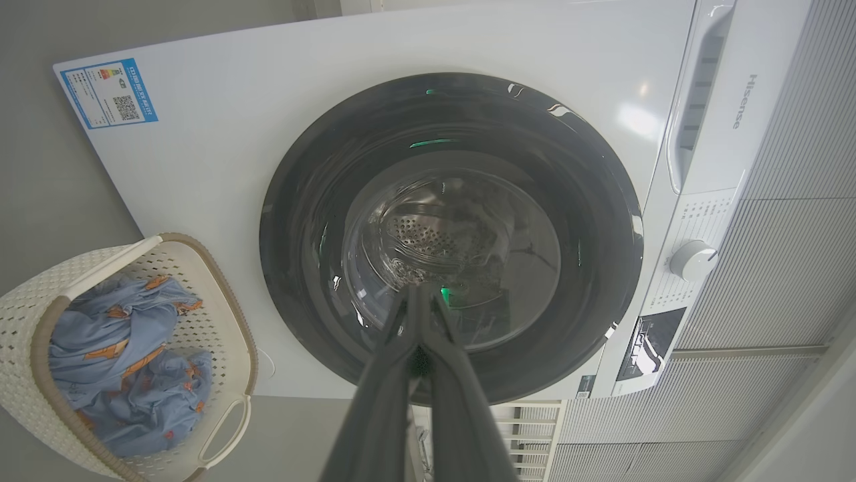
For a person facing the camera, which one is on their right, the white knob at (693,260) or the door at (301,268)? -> The door.
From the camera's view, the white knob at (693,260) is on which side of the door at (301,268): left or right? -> Right.
